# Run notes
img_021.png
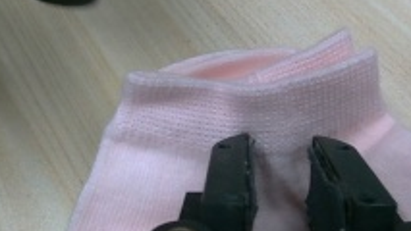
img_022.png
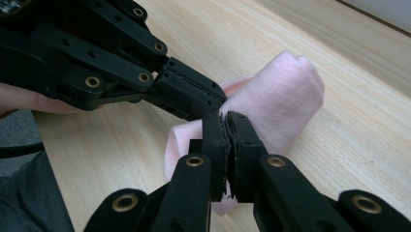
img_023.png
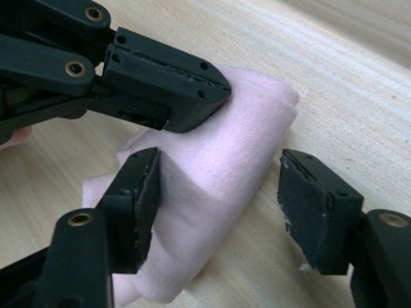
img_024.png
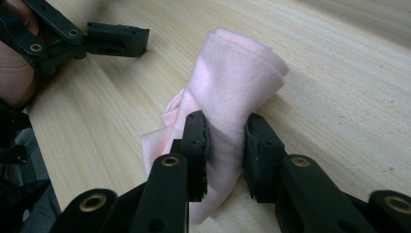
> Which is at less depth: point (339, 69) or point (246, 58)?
point (246, 58)
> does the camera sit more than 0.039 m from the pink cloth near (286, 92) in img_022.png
yes
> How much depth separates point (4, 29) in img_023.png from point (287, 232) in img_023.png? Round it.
about 0.03 m
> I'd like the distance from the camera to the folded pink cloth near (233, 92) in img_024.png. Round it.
about 0.08 m
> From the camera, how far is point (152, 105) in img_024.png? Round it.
about 0.15 m
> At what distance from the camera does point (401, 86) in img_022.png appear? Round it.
about 0.13 m
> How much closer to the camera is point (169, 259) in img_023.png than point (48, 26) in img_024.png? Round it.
0.04 m
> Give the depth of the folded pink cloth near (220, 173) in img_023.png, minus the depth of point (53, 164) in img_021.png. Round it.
-0.04 m
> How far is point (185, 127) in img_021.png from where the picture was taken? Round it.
about 0.10 m
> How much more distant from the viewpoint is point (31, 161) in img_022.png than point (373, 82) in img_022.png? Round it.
about 0.12 m
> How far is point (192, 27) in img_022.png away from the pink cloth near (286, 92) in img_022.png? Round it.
about 0.13 m
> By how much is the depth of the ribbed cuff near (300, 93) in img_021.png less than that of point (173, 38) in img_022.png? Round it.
0.09 m
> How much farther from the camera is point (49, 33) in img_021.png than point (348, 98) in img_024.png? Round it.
0.06 m
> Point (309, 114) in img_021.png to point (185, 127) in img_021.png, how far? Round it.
about 0.03 m
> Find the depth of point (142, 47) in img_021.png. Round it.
about 0.15 m
